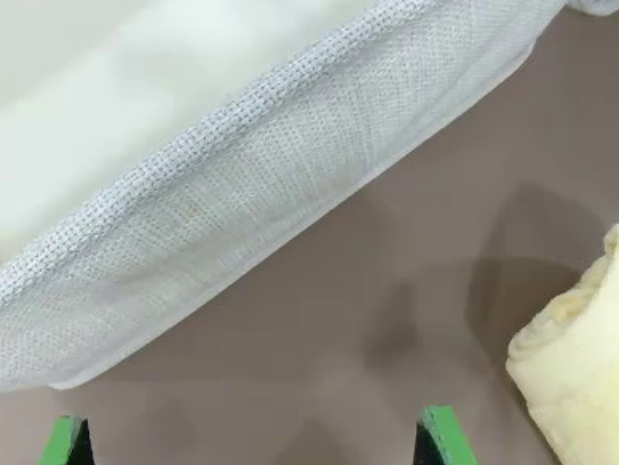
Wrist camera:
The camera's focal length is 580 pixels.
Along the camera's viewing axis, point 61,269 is 11.0 cm out.
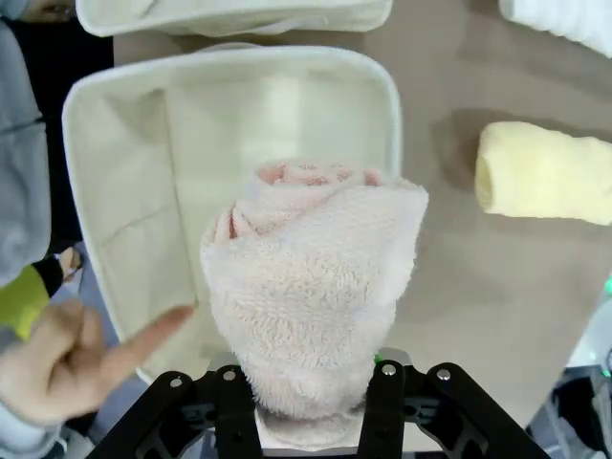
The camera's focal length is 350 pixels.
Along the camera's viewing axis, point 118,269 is 26.2 cm out.
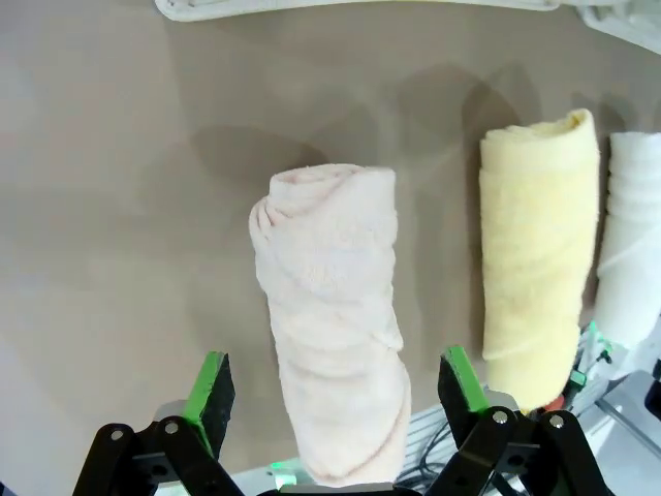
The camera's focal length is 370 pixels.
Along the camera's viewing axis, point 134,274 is 19.4 cm out.
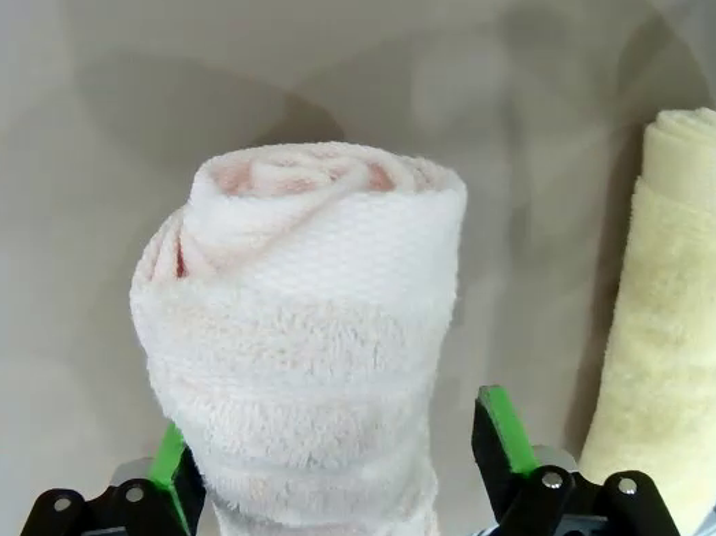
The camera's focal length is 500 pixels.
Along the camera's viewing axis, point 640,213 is 14.8 cm out.
